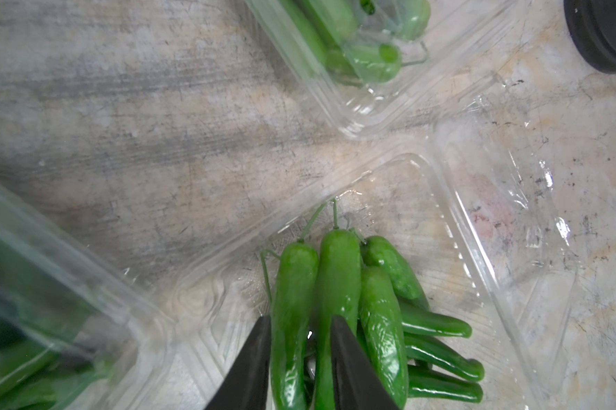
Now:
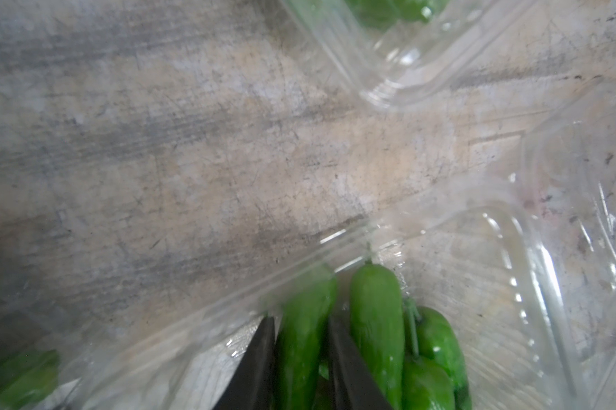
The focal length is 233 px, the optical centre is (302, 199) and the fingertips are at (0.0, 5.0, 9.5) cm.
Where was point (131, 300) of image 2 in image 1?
[161, 274]
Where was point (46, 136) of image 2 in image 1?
[108, 144]
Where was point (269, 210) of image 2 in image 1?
[272, 208]
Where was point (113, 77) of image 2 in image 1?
[162, 105]
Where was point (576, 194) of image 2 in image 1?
[498, 207]
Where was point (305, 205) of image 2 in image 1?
[299, 205]
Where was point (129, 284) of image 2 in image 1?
[161, 261]
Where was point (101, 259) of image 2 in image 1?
[140, 240]
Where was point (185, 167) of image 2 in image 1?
[210, 173]
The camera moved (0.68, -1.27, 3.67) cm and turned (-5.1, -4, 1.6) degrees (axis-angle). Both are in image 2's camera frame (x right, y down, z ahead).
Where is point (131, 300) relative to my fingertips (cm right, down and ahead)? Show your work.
Same point in image 1: (161, 274)
Lens distortion: small
Without the rotation = (161, 274) rotated by (5.1, 4, -1.6) degrees = (187, 253)
Disparity in x = 187 - 131 = 56 px
Pixels from centre = 187 - 302 = -115 px
Depth = (focal length · move right - pixels from centre · move ahead) / disparity = (233 · 0.68 - (-115) · 3.67) / 56 = (158.44 - (-422.05)) / 56 = 580.49 / 56 = 10.4 cm
Right of the camera ≈ -7.7 cm
Down from the camera ≈ 4.2 cm
Offset = (right, down, depth) - fingertips = (-7.7, 4.2, 10.4) - (0.0, 5.0, 9.5) = (-7.7, -0.8, 0.9) cm
Between the fingers? no
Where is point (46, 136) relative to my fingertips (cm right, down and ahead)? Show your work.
Same point in image 1: (108, 144)
Lens distortion: small
Without the rotation = (108, 144) rotated by (5.1, 4, -1.6) degrees = (128, 130)
Disparity in x = 128 - 46 = 82 px
Pixels from centre = 128 - 302 = -174 px
Depth = (focal length · move right - pixels from centre · move ahead) / disparity = (233 · 0.68 - (-174) · 3.67) / 82 = (158.44 - (-638.58)) / 82 = 797.02 / 82 = 9.7 cm
Right of the camera = (x - centre x) · depth / focal length = (46 - 302) · 9.7 / 233 = -10.7 cm
Down from the camera = (y - centre y) · depth / focal length = (136 - 199) · 9.7 / 233 = -2.6 cm
Offset = (right, down, depth) - fingertips = (-10.7, -2.6, 9.7) - (0.0, 5.0, 9.5) = (-10.7, -7.6, 0.2) cm
Between the fingers? no
